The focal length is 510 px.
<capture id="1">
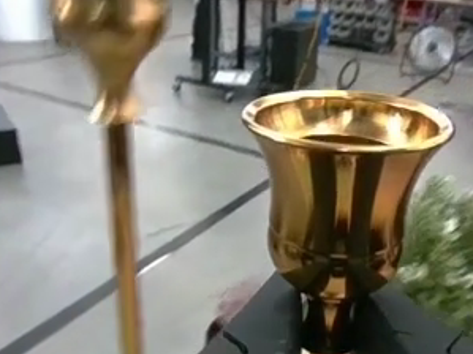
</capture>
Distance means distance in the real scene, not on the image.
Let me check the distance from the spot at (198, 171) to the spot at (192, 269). About 0.98m.
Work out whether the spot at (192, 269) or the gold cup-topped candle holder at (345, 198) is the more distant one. The spot at (192, 269).
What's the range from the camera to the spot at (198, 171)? About 3.00m.
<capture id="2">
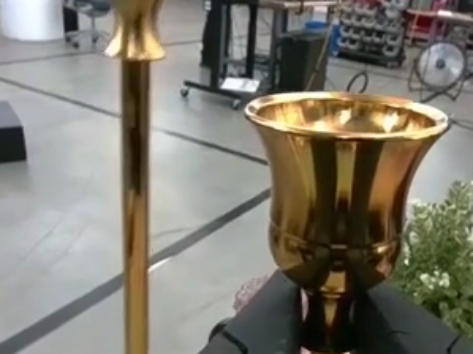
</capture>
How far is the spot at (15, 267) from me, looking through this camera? About 2.10m.
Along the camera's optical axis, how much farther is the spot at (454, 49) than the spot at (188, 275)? About 2.98m.
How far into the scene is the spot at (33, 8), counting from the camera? About 5.36m.
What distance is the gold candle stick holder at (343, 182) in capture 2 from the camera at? About 0.08m.
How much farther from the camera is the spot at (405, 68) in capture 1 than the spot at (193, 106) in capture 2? 0.97m.
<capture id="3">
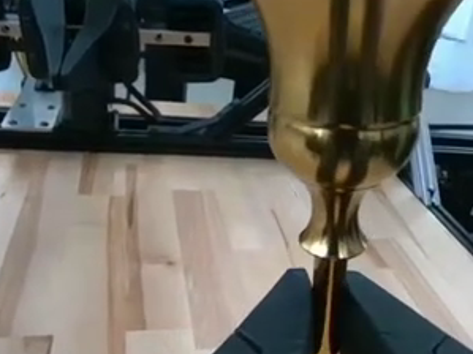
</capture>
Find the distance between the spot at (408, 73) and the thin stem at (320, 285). About 0.04m.
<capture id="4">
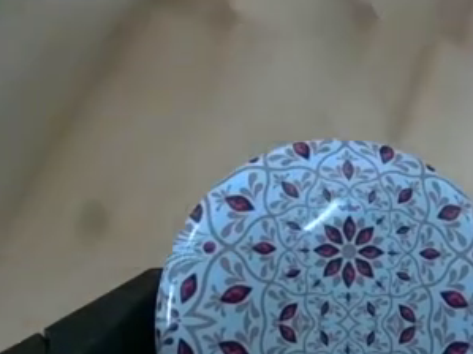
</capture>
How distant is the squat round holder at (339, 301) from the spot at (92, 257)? About 0.19m.
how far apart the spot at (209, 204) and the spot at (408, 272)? About 0.03m.
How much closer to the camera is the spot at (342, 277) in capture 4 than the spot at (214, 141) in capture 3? 0.53m.
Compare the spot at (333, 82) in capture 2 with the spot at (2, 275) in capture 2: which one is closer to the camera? The spot at (2, 275) in capture 2.
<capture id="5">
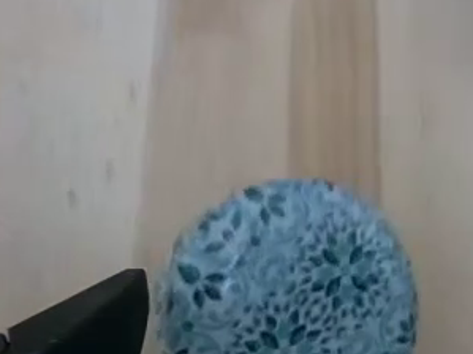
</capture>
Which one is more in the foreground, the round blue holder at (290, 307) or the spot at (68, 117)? The round blue holder at (290, 307).
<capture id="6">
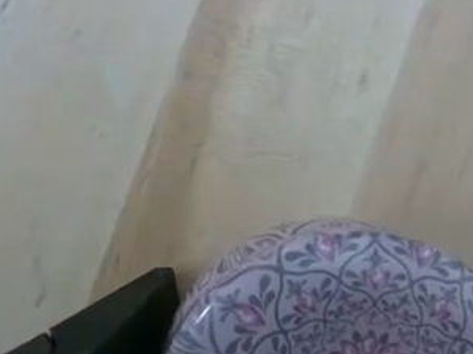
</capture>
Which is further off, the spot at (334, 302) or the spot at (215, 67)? The spot at (215, 67).
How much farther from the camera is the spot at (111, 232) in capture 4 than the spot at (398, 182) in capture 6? 0.15m.
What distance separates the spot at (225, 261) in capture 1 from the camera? About 2.15m.
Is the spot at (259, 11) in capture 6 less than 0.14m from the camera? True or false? True.
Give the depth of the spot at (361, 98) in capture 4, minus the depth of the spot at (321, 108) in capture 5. 0.13m.
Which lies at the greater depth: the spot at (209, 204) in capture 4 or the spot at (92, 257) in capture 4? The spot at (92, 257) in capture 4.
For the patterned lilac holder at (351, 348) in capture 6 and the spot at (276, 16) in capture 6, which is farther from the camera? The spot at (276, 16) in capture 6.
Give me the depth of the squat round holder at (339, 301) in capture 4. About 0.08m.
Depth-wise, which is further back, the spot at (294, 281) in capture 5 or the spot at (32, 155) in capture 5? The spot at (32, 155) in capture 5.
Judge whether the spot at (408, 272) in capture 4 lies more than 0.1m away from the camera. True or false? False.
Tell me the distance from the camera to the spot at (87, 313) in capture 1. About 1.87m.
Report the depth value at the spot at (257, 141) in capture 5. About 0.16m.
